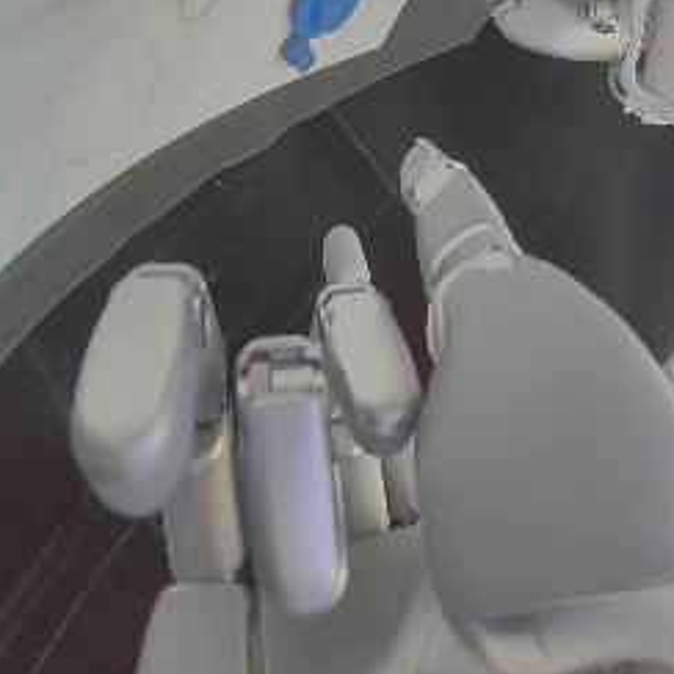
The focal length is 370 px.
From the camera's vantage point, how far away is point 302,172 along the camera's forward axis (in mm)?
898

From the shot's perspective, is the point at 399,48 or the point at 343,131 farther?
the point at 343,131

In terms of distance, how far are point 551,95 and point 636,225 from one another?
1.357 feet

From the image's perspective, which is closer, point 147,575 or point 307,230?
point 147,575

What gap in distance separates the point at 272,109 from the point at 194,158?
0.272 ft

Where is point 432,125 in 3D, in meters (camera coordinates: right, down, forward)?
(0.234, -0.448, 0.896)

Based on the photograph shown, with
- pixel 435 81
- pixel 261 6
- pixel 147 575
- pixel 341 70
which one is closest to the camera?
pixel 261 6

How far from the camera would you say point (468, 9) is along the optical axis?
0.483 metres

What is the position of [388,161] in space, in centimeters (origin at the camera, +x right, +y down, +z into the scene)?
(13.0, -39.0, 98.8)

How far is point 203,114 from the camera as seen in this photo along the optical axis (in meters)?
0.240

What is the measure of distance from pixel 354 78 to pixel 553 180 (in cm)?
71.9

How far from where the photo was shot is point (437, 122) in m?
0.886

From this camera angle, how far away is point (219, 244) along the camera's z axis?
80.8 centimetres

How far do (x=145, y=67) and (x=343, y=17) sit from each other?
0.470 ft

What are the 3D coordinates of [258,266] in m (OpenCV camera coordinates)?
(-0.183, -0.125, 0.858)

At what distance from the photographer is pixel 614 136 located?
2.356ft

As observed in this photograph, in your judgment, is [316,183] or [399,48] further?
[316,183]

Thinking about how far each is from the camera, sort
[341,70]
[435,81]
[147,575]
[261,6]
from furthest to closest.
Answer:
[435,81] → [147,575] → [341,70] → [261,6]

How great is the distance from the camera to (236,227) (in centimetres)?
82.4

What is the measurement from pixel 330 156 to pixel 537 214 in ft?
1.927

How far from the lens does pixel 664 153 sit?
2.214 feet

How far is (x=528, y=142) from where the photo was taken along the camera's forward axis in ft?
2.693

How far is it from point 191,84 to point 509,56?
0.831m
